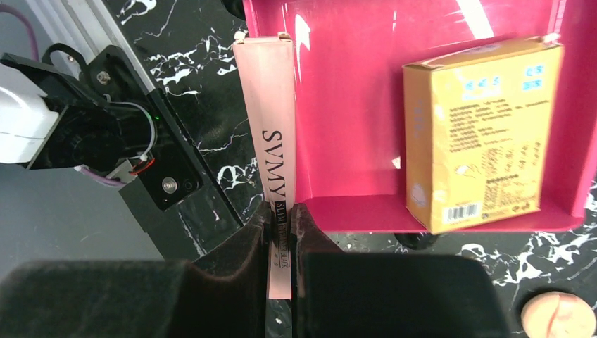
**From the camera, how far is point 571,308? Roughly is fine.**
About 0.28 meters

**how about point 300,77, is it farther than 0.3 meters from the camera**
No

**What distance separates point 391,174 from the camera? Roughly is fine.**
About 0.20 meters

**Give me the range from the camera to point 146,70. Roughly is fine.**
About 0.36 meters

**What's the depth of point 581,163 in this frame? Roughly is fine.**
About 0.16 meters

